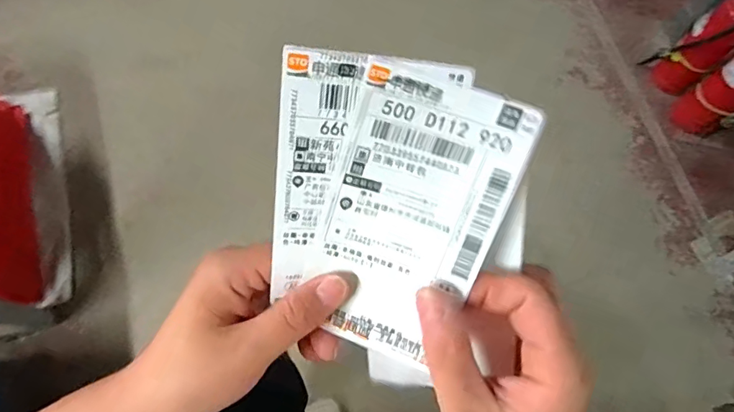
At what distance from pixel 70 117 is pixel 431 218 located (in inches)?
59.59

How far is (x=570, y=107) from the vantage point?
1.521 metres

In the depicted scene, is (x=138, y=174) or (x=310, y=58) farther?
(x=138, y=174)

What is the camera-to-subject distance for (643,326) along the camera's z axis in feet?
4.626

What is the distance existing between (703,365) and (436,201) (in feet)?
4.823

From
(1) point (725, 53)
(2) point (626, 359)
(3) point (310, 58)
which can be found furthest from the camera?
(2) point (626, 359)

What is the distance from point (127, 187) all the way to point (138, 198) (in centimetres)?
4.8

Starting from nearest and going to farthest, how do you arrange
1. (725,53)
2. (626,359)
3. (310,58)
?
(310,58), (725,53), (626,359)

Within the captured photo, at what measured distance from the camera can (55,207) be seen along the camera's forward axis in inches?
50.49

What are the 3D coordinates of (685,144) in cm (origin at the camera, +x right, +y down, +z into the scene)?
(94.3, -18.1, 144.3)

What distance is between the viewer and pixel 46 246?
1.258 m

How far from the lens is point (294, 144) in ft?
0.668

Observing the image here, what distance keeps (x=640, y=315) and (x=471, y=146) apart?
4.796 ft

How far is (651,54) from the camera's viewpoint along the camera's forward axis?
146.8 cm

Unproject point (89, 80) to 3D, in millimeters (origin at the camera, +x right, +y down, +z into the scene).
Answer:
(-826, -374, 1453)

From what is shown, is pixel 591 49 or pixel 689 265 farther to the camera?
pixel 591 49

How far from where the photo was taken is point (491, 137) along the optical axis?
0.675ft

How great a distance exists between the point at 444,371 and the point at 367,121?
4.47 inches

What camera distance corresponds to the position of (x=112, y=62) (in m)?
1.504

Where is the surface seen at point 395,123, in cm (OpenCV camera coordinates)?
(1.2, -3.5, 20.4)

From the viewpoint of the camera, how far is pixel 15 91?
1.343 metres

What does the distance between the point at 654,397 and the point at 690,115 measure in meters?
0.815
